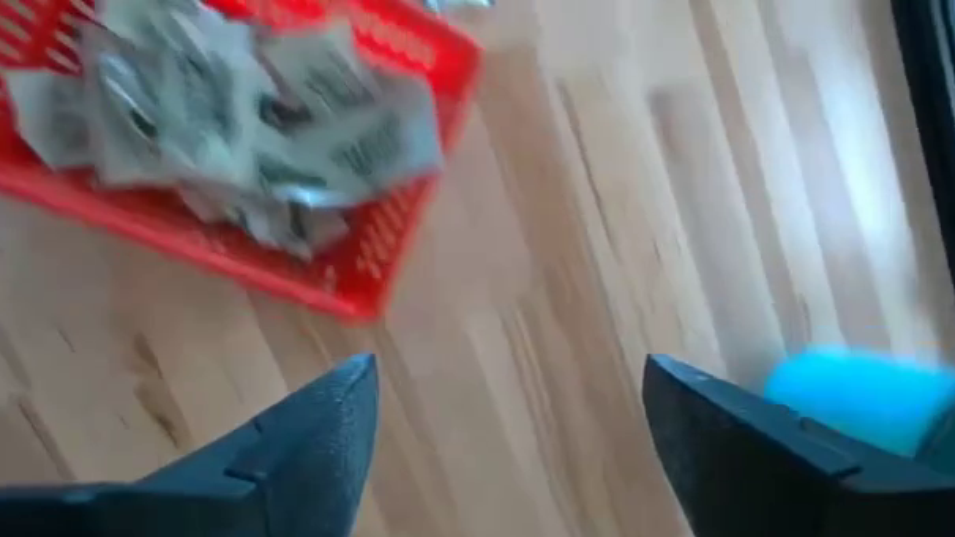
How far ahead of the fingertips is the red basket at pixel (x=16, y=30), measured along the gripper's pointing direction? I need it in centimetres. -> 9.3 centimetres
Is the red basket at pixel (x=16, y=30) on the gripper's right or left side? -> Left
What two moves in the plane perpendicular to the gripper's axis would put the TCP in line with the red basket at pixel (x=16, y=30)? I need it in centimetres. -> Left 16.3 centimetres and up 7.6 centimetres
